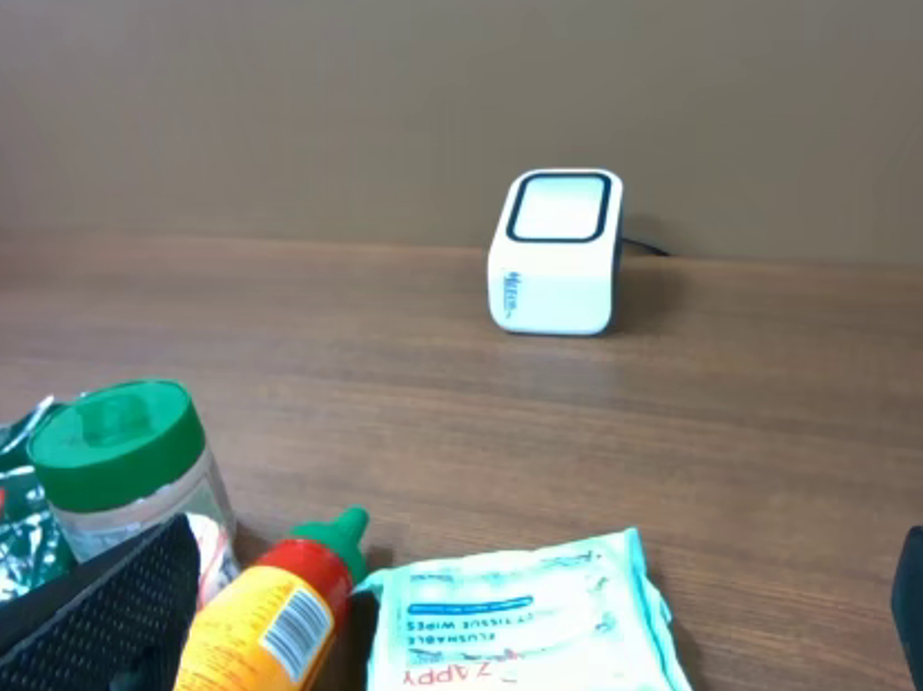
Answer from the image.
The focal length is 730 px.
the green ribbed cap at (114, 446) left or right of hand:
left
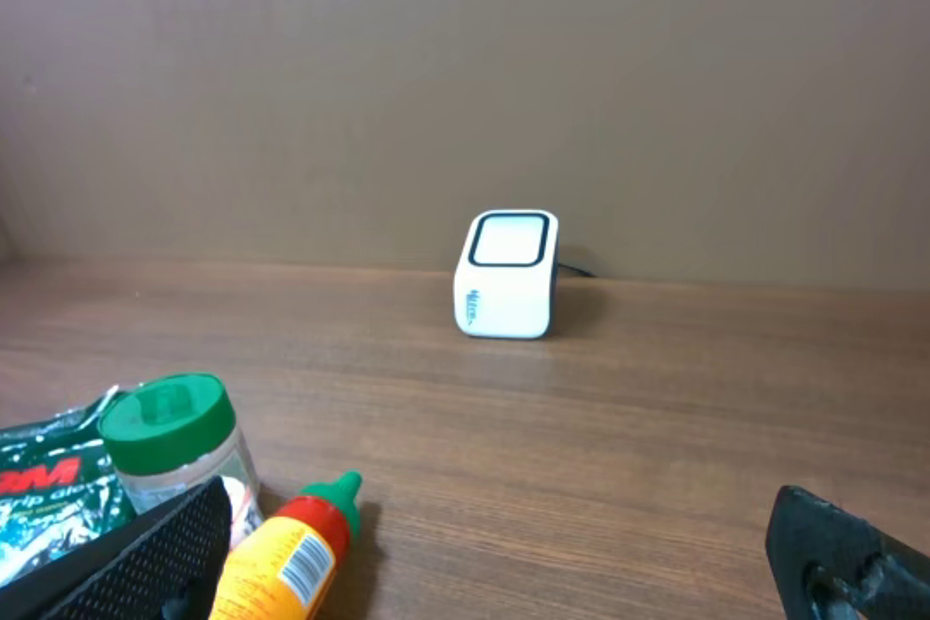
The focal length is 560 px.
the packet left or right of hand:
left
